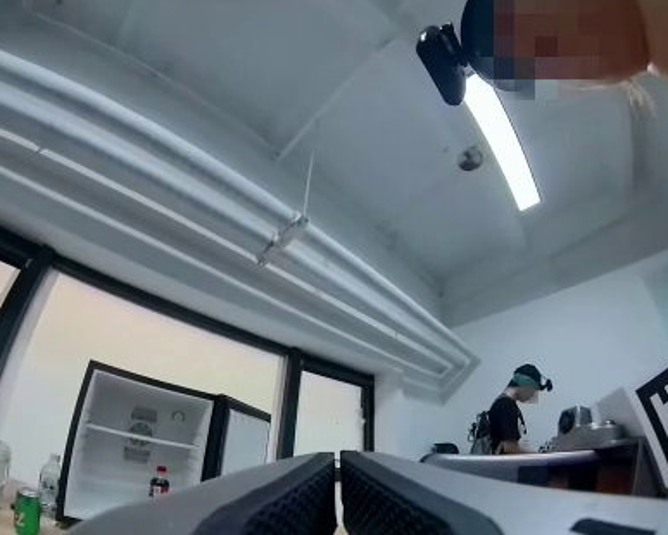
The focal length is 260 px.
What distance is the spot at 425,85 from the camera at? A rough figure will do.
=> The spot at 425,85 sits about 1.74 m away.
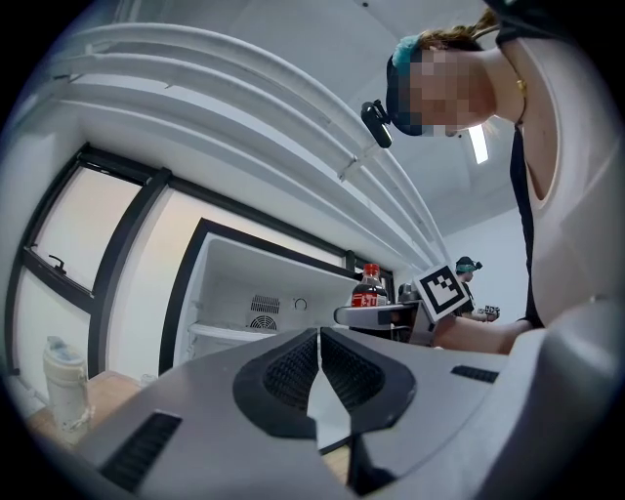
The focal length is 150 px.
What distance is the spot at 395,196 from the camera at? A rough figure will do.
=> The spot at 395,196 sits about 1.10 m away.
